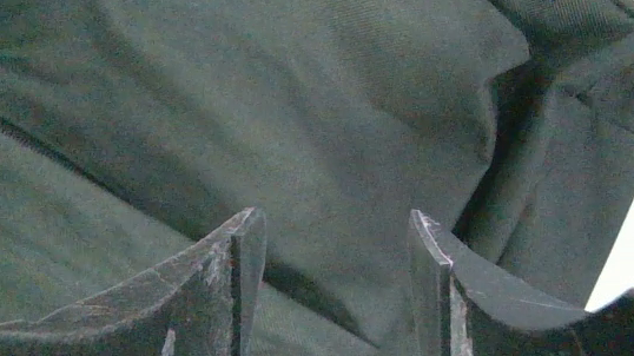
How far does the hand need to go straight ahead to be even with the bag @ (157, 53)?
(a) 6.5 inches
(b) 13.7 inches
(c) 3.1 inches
c
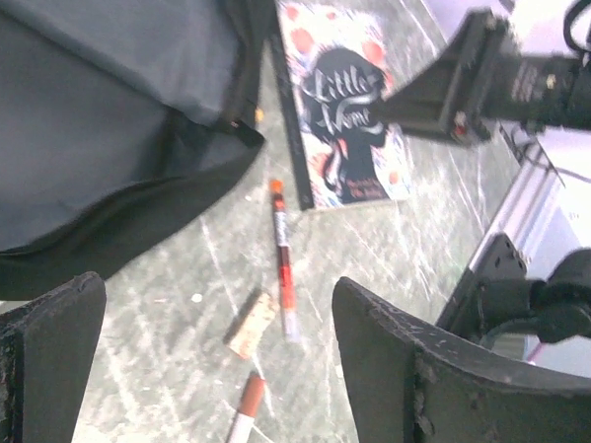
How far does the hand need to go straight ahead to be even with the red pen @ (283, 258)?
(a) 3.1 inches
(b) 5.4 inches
b
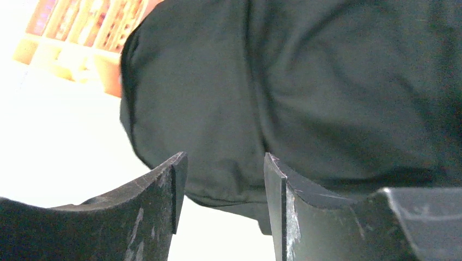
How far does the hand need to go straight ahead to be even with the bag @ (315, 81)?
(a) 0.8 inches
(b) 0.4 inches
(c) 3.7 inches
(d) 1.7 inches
c
